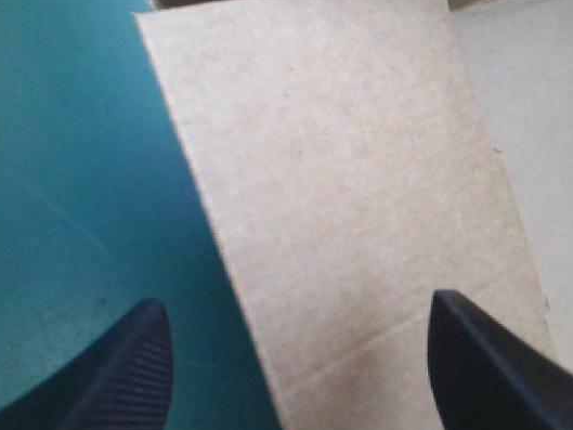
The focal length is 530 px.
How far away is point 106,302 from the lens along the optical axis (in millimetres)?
239

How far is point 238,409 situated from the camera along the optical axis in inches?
9.51

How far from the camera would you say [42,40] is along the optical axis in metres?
0.231

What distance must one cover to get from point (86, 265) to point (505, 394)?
0.197 meters

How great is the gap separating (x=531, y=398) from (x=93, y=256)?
0.201 metres

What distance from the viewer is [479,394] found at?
0.305 ft

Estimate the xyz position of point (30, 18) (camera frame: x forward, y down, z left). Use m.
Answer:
(0.230, -0.084, 0.109)

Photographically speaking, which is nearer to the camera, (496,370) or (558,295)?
(496,370)

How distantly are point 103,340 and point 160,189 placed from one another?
0.143m

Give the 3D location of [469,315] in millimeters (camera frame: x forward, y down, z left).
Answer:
(102, 19, -35)

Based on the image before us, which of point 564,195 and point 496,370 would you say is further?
point 564,195

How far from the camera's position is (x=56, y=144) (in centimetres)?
23.4

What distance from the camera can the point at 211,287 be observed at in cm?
23.9

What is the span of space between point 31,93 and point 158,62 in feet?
0.473

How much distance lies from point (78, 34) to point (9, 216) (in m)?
0.084

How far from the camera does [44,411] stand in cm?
7.8

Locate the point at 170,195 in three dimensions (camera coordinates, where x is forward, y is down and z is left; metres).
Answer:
(0.236, -0.009, 0.051)

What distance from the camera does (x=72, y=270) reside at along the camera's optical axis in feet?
0.782

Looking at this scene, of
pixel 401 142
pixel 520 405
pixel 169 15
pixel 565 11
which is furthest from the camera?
pixel 565 11

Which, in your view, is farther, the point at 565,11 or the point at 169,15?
the point at 565,11

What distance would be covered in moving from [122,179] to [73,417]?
0.561ft

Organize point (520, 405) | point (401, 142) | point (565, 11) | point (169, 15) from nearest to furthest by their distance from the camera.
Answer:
point (520, 405), point (169, 15), point (401, 142), point (565, 11)

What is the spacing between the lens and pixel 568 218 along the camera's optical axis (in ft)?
0.773
